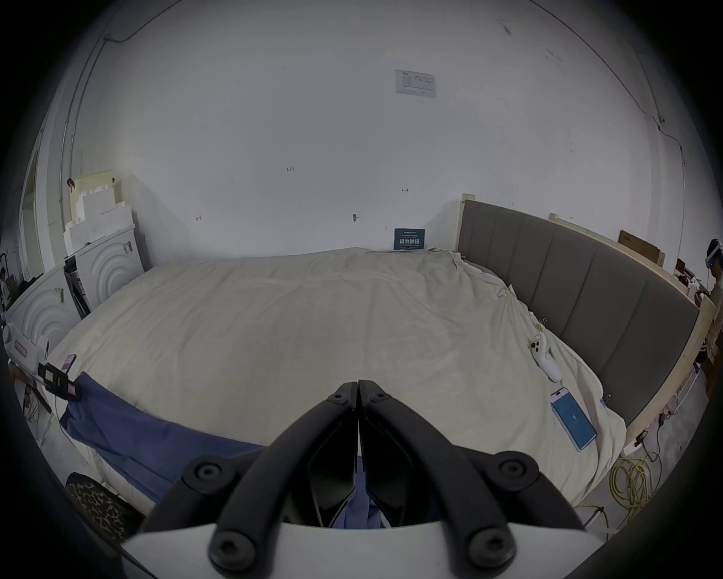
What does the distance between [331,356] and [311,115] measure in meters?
1.13

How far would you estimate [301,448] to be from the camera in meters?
0.05

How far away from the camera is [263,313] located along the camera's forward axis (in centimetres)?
59.6

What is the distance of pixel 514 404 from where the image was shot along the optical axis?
310 mm

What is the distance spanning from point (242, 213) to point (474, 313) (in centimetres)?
123.8

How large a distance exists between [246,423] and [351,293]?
0.49 meters

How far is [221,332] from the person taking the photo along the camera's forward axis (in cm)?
50.6

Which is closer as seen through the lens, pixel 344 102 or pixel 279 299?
pixel 279 299

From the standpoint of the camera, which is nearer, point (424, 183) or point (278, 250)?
point (424, 183)

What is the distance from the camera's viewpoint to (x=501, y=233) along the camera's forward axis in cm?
69.5

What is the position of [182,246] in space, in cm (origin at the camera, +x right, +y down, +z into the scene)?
(-121.8, -29.4, 110.4)

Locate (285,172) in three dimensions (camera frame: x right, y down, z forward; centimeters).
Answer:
(-40.3, -62.2, 98.1)

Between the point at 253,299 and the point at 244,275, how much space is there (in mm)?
251

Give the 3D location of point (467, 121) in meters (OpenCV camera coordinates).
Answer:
(0.595, -0.950, 0.862)

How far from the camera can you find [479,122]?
85.8 centimetres

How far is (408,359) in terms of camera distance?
0.45 m

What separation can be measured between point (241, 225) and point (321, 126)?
2.326 feet

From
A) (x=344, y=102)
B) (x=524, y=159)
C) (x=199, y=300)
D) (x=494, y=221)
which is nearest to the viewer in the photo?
(x=199, y=300)

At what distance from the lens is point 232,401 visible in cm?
33.3

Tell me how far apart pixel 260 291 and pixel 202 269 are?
21.93 inches

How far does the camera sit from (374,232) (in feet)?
3.81

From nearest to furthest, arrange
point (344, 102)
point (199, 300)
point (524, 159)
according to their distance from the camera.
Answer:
1. point (199, 300)
2. point (344, 102)
3. point (524, 159)

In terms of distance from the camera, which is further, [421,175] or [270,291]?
[421,175]
